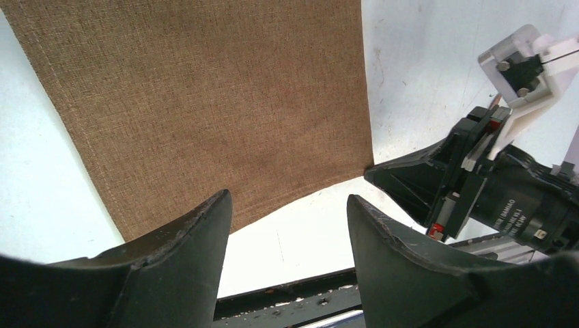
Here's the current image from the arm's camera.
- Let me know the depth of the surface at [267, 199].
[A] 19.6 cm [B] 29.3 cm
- [B]
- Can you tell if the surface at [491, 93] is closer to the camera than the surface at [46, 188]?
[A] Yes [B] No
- [B]
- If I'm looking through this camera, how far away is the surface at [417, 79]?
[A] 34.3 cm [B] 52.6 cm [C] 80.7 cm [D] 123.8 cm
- [A]
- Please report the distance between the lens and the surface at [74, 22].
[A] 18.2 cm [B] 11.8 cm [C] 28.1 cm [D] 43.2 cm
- [A]
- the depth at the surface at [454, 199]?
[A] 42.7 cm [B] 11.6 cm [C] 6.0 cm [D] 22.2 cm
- [D]
